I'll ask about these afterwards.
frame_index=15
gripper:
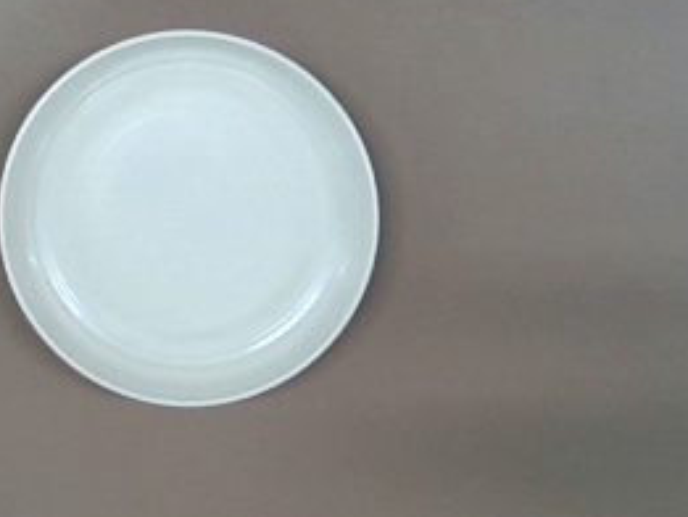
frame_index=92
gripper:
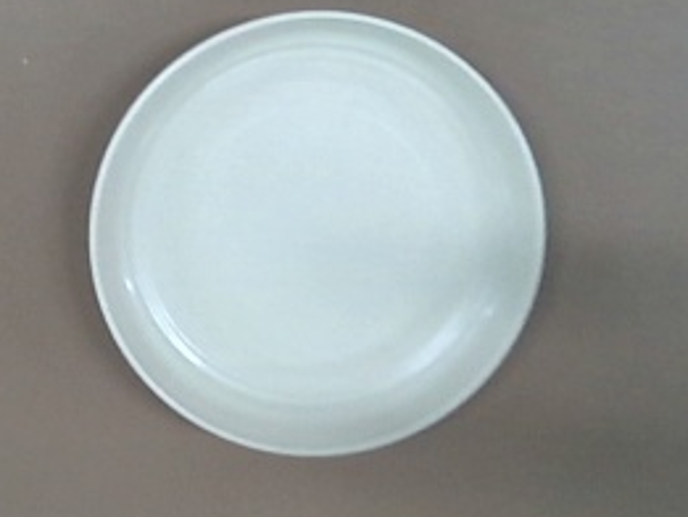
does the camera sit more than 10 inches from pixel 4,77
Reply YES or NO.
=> YES.
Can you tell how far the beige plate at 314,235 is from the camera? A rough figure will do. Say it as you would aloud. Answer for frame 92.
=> Eighteen inches.
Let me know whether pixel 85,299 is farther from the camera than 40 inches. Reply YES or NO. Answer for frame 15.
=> NO.
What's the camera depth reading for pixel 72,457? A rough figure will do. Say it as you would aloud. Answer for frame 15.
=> Twenty-two inches.
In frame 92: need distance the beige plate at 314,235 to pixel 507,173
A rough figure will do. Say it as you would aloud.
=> Four inches.
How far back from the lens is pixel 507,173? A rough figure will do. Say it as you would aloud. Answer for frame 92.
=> Eighteen inches.
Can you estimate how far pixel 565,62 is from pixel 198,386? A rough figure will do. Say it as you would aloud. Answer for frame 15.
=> Ten inches.
